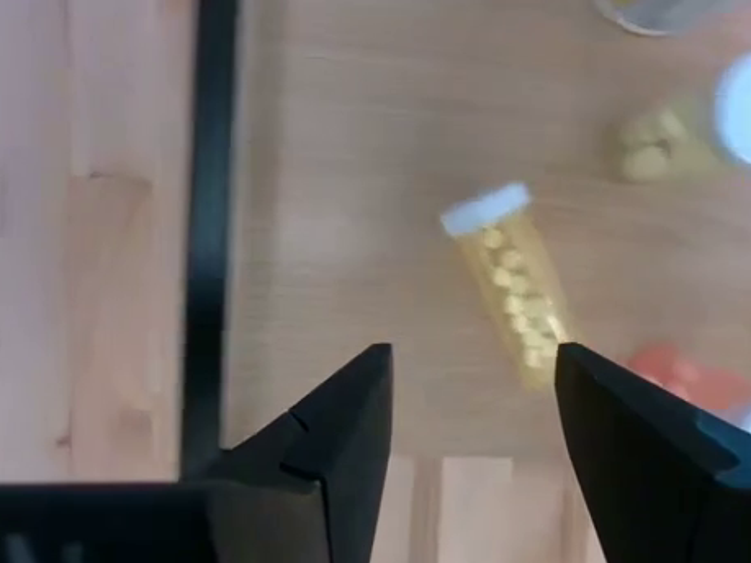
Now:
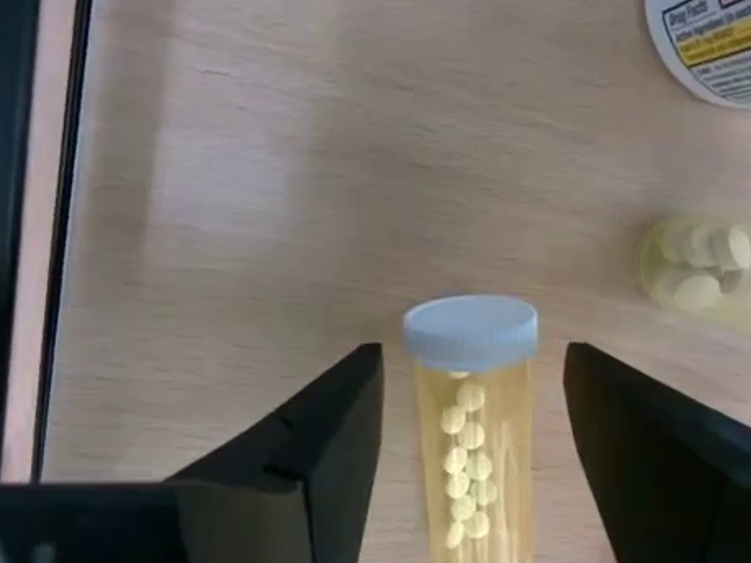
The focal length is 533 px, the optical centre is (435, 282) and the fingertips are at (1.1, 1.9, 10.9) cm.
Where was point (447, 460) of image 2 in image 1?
[506, 305]
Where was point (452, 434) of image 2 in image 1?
[504, 286]
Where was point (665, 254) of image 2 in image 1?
[625, 143]
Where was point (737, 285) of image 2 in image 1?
[675, 149]
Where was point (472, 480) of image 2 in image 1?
[528, 318]
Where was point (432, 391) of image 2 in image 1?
[480, 261]
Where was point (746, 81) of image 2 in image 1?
[652, 9]
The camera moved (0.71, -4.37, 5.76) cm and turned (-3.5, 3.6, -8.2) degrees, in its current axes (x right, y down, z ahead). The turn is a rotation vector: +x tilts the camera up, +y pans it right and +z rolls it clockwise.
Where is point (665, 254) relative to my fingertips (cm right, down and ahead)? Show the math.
In image 1: (625, 143)
Lens distortion: small
Corrected for the turn = (625, 143) rotated by (3.5, -3.6, 8.2) degrees = (611, 137)
Shift in y = 137 - 254 = -117 px
Pixels from centre = 137 - 282 = -145 px
Depth = (focal length × move down - pixels from centre × move ahead) / shift = (533 × (-4.37) - (-145) × 5.76) / (-117) = (-2329.21 - (-835.2)) / (-117) = -1494.01 / (-117) = 12.8 cm
Right of the camera = (x - centre x) × depth / focal length = (665 - 435) × 12.8 / 533 = 5.5 cm
Down from the camera = (y - centre y) × depth / focal length = (254 - 282) × 12.8 / 533 = -0.7 cm
Offset = (right, down, depth) - fingertips = (5.5, -0.7, 12.8) - (1.1, 1.9, 10.9) = (4.4, -2.6, 1.9) cm
Is that point where the fingertips would close? no
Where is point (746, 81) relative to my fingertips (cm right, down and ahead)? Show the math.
In image 1: (652, 9)
Lens distortion: small
Corrected for the turn = (652, 9) rotated by (3.5, -3.6, 8.2) degrees = (659, 6)
Shift in x = 659 - 746 = -87 px
Pixels from centre = 659 - 435 = 224 px
Depth = (focal length × move right - pixels from centre × move ahead) / shift = (533 × 0.71 - 224 × 5.76) / (-87) = (378.43 - 1290.24) / (-87) = -911.81 / (-87) = 10.5 cm
Right of the camera = (x - centre x) × depth / focal length = (746 - 435) × 10.5 / 533 = 6.1 cm
Down from the camera = (y - centre y) × depth / focal length = (81 - 282) × 10.5 / 533 = -4.0 cm
Offset = (right, down, depth) - fingertips = (6.1, -4.0, 10.5) - (1.1, 1.9, 10.9) = (5.0, -5.9, -0.4) cm
Is that point where the fingertips would close? no
